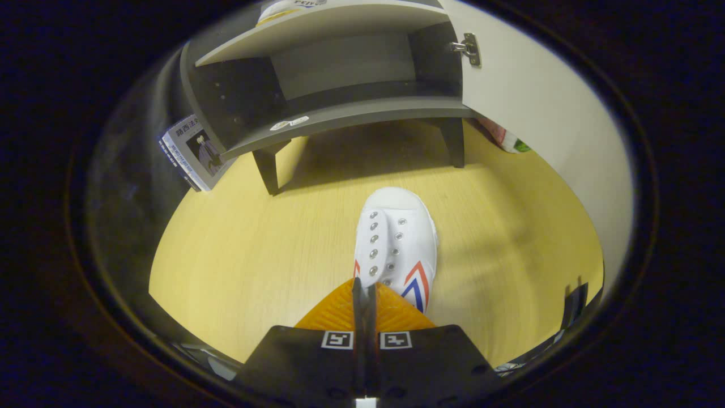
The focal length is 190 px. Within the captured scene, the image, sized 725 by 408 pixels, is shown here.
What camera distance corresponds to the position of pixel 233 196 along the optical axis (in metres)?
0.326

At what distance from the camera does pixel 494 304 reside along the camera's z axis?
13.5 centimetres

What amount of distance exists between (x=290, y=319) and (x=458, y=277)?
7.65 inches

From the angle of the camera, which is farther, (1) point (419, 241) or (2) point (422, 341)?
(1) point (419, 241)

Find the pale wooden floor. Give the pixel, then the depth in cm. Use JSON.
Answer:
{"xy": [238, 249], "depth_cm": 23.7}

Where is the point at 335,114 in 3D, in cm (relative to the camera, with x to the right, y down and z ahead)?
(-3.7, -13.2, 19.0)

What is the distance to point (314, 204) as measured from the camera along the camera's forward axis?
0.869 ft

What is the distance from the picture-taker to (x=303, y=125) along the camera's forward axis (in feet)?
0.595

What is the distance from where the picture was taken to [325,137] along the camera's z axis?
15.07 inches

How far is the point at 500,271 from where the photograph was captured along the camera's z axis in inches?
6.10

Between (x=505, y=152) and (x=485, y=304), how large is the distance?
322 millimetres

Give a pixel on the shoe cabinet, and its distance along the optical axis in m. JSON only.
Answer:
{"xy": [339, 113], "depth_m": 0.188}

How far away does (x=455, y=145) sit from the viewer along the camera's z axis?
0.799ft

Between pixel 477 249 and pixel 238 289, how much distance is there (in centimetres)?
31.6

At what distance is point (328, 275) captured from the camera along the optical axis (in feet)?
0.649

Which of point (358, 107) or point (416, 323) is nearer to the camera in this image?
point (416, 323)

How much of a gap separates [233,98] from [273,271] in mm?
311

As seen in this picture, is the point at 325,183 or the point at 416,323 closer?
the point at 416,323

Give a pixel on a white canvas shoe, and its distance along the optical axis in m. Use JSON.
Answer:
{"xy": [396, 243], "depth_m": 0.161}

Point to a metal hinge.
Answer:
[469, 49]

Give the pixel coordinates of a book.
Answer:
(192, 152)

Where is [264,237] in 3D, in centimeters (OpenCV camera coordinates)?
(-15.0, 4.5, 24.3)
